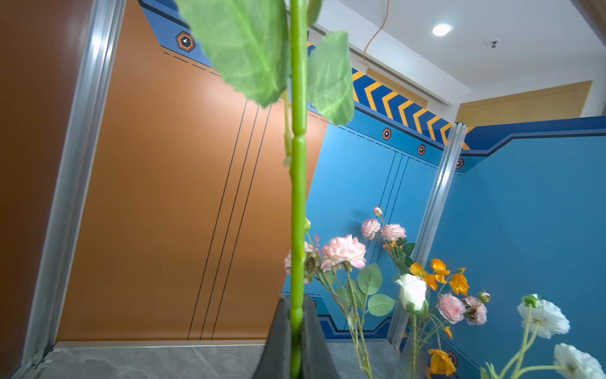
Tell me how far into the scene the spot at pixel (x=478, y=255) sits, measured from the camera. -> 76.4 cm
Is the spot at pixel (x=179, y=146) nearer the camera than the spot at pixel (x=284, y=239) is? -> yes
Is it the spot at pixel (x=93, y=339) or the spot at pixel (x=248, y=334) that's farther from the camera? -> the spot at pixel (x=248, y=334)
If I'm looking through this camera, how far away is the spot at pixel (x=199, y=309)? -> 67.3 cm
How far into the scene is the spot at pixel (x=225, y=124), counting from the camera? -> 61.7 cm
